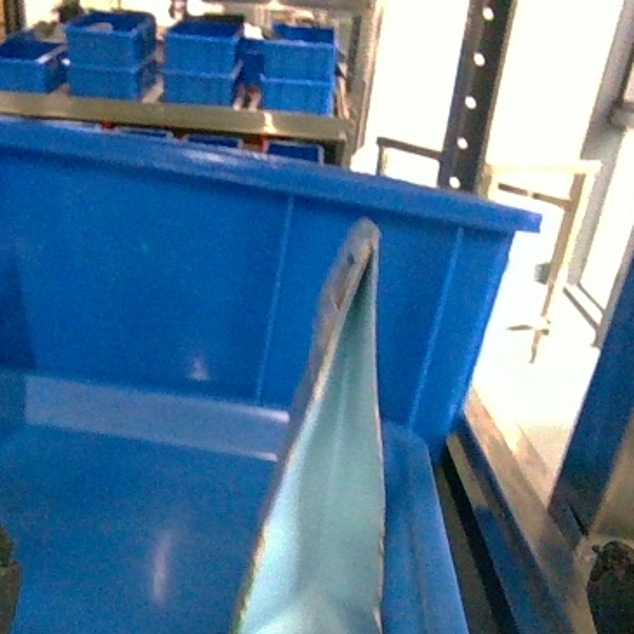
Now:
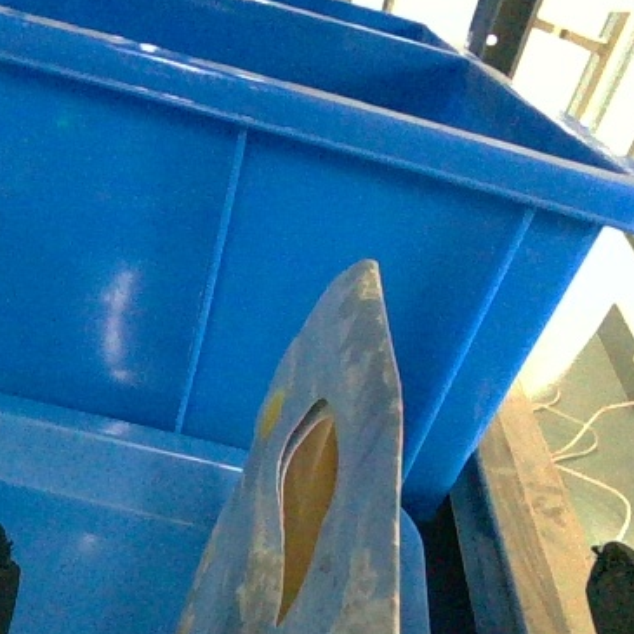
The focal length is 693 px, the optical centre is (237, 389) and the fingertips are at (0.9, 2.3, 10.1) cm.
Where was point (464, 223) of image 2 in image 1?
[425, 244]
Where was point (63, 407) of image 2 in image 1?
[181, 389]
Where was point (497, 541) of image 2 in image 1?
[483, 465]
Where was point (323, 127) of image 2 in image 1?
[336, 190]
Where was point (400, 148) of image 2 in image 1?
[381, 198]
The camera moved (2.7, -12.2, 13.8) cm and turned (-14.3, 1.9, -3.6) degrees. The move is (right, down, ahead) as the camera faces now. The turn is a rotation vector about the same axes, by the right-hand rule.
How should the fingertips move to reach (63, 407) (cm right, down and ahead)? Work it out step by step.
Same point in image 1: (181, 389)
Lens distortion: small
Without the rotation = (181, 389) rotated by (14.3, -1.9, 3.6) degrees = (161, 208)
Shift in y = 208 - 407 = -199 px
Pixels from centre = 208 - 389 = -181 px
Depth = (focal length * move down - pixels from centre * move ahead) / shift = (693 * (-12.2) - (-181) * 13.8) / (-199) = (-8454.6 - (-2497.8)) / (-199) = -5956.8 / (-199) = 29.9 cm
Right of the camera = (x - centre x) * depth / focal length = (63 - 237) * 29.9 / 693 = -7.5 cm
Down from the camera = (y - centre y) * depth / focal length = (407 - 389) * 29.9 / 693 = 0.8 cm
From the fingertips = (right, down, depth) - fingertips = (-7.5, 0.8, 29.9) - (0.9, 2.3, 10.1) = (-8.4, -1.5, 19.8) cm
Between the fingers? no
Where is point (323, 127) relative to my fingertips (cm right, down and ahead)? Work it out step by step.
Same point in image 1: (336, 190)
Lens distortion: small
Without the rotation = (336, 190) rotated by (14.3, -1.9, 3.6) degrees = (342, -8)
Shift in y = -8 - 127 = -135 px
Pixels from centre = -8 - 389 = -397 px
Depth = (focal length * move down - pixels from centre * move ahead) / shift = (693 * (-12.2) - (-397) * 13.8) / (-135) = (-8454.6 - (-5478.6)) / (-135) = -2976 / (-135) = 22.0 cm
Right of the camera = (x - centre x) * depth / focal length = (323 - 237) * 22.0 / 693 = 2.7 cm
Down from the camera = (y - centre y) * depth / focal length = (127 - 389) * 22.0 / 693 = -8.3 cm
From the fingertips = (right, down, depth) - fingertips = (2.7, -8.3, 22.0) - (0.9, 2.3, 10.1) = (1.8, -10.6, 11.9) cm
Between the fingers? no
